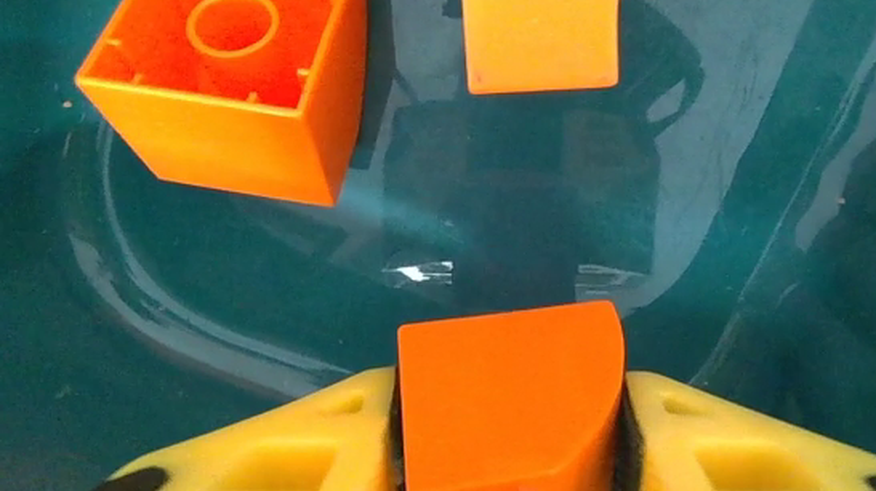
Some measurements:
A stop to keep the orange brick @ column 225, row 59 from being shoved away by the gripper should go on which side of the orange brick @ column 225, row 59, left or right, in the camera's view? left
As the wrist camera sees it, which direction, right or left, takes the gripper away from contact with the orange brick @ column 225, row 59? right
